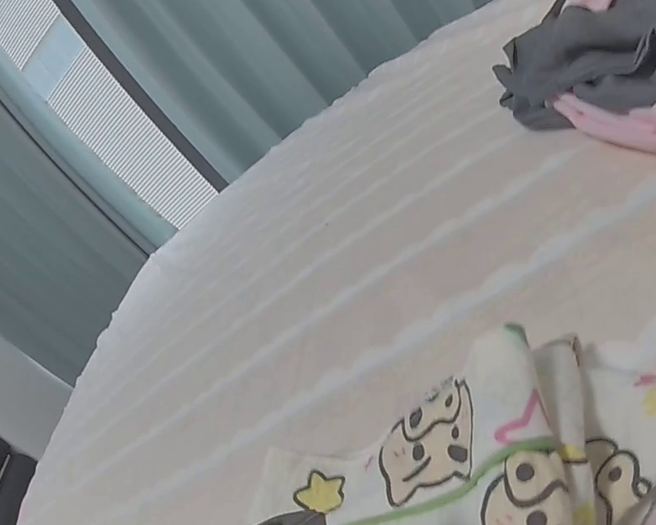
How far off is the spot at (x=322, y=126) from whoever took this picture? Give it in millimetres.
968 mm
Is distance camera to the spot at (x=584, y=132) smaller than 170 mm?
no
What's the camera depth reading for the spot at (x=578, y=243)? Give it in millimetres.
183 mm
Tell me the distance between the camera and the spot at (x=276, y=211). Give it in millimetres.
664 mm
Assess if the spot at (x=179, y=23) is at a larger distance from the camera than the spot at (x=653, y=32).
yes
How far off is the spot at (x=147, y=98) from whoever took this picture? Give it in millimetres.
1634 mm
